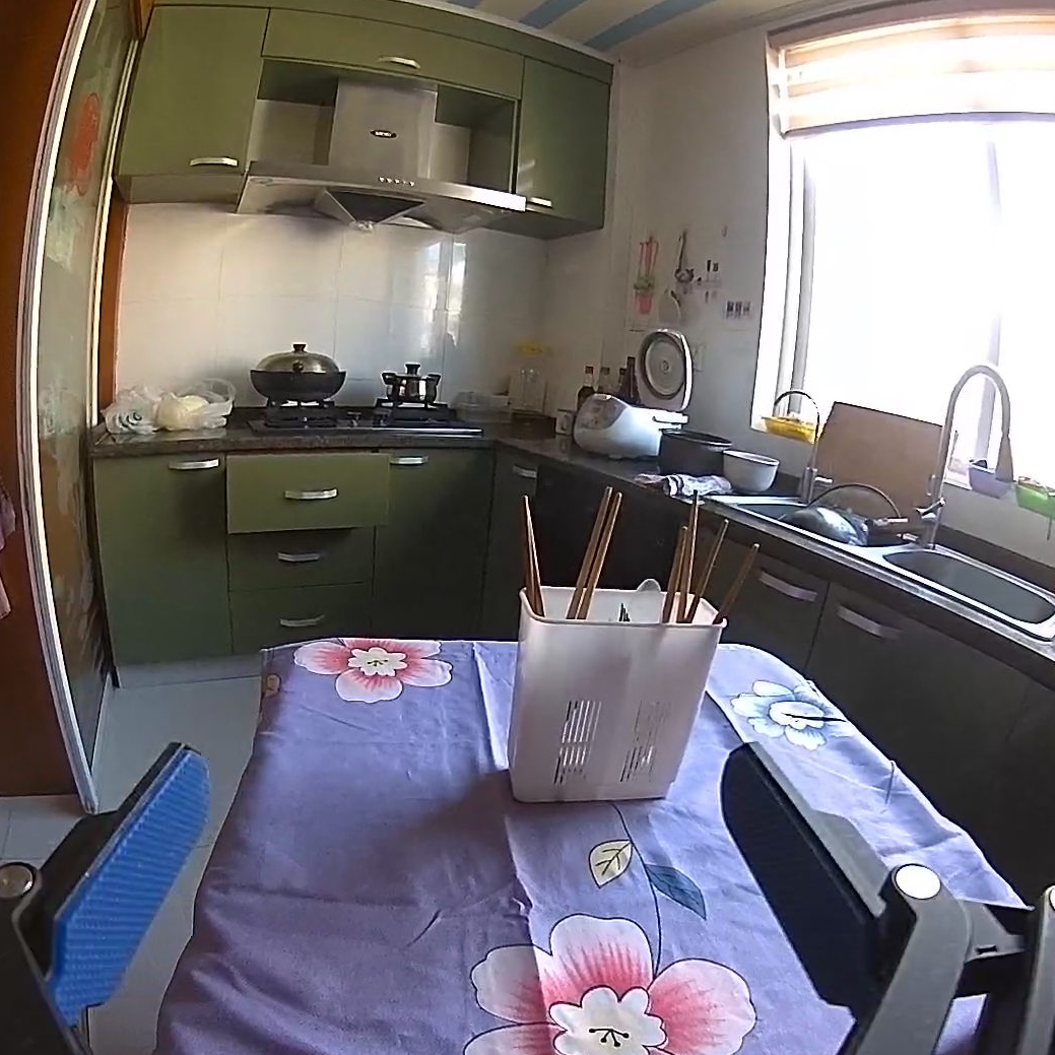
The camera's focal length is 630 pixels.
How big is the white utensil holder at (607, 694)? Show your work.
True size: about 16.2 cm
Edges: (605, 799), (623, 591)
Size in the image = sqrt((623 - 605)^2 + (799 - 591)^2) = 209 px
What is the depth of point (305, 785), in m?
0.45
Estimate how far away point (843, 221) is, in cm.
138.7
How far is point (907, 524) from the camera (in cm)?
110.9
